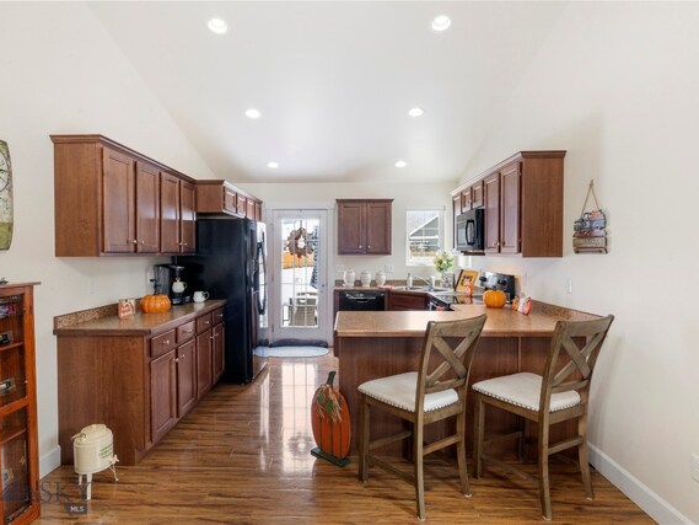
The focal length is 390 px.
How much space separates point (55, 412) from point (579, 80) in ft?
14.3

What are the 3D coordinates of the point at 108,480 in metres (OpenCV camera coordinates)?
(-1.54, 1.39, 2.41)

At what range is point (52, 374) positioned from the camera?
2.53 meters

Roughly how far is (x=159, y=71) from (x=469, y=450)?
13.5 feet

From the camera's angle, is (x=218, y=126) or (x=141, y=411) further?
(x=218, y=126)

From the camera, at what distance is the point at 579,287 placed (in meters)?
2.91

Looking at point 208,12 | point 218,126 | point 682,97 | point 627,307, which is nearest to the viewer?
point 682,97

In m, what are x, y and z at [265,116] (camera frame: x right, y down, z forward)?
(-0.91, -1.58, 4.16)

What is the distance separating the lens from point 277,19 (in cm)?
302

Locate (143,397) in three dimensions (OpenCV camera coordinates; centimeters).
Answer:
(-140, 92, 258)

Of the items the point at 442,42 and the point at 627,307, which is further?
the point at 442,42

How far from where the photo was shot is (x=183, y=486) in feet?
7.80

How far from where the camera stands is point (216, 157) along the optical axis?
5058 millimetres

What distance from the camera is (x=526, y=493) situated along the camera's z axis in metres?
2.37

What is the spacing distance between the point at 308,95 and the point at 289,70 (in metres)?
0.38

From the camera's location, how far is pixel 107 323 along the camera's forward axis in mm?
2762

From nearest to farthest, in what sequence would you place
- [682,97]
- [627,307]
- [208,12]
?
1. [682,97]
2. [627,307]
3. [208,12]

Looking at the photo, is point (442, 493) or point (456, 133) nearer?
point (442, 493)

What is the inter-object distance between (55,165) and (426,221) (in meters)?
4.71

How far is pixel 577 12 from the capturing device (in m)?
2.88

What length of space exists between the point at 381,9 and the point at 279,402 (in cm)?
348

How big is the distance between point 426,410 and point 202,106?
3629 mm

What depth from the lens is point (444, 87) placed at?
12.5 ft
